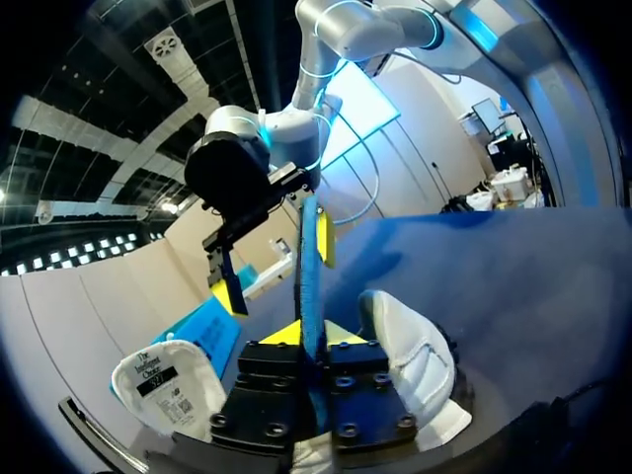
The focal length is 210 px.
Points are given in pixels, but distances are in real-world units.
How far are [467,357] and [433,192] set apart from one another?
92.41 inches

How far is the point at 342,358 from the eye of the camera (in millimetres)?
72

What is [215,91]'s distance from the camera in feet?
11.25

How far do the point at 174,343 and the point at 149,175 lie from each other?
6428 mm

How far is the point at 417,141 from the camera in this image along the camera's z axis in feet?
6.41

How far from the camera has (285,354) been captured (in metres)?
0.07

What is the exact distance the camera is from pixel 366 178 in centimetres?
200.0

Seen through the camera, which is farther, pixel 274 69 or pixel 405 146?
pixel 274 69

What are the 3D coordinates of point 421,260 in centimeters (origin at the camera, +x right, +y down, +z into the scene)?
(19.3, 3.3, 34.2)

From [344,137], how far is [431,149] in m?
1.20

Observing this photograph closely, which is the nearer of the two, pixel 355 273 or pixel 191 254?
pixel 355 273

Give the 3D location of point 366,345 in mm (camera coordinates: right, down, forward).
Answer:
(23, 45, 82)

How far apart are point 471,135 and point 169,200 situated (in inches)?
298.17

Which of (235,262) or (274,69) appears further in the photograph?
(274,69)

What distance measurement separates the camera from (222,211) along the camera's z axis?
0.670ft

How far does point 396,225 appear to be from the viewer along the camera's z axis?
0.61 m

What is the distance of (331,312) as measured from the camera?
385 millimetres
